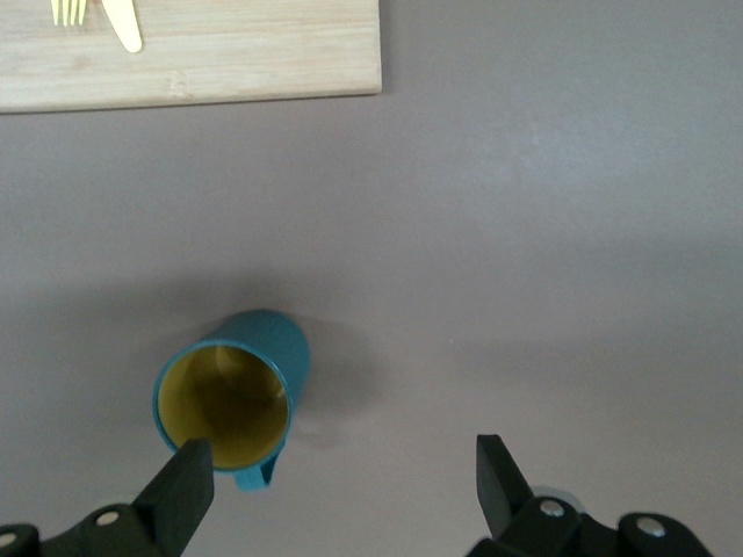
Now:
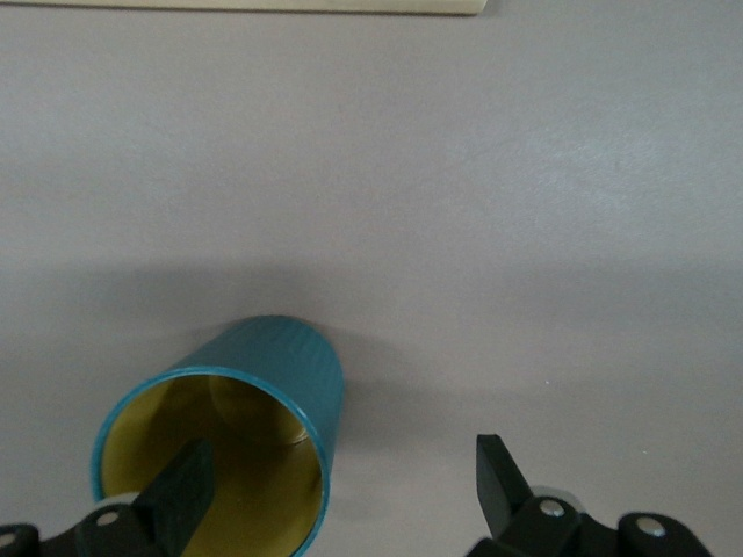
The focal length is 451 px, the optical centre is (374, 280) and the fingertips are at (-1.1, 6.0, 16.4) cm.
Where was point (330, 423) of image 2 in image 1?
[300, 385]
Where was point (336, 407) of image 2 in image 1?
[304, 373]
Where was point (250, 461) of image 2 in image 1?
[247, 407]
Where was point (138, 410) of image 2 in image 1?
[175, 375]
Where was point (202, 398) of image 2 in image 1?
[211, 365]
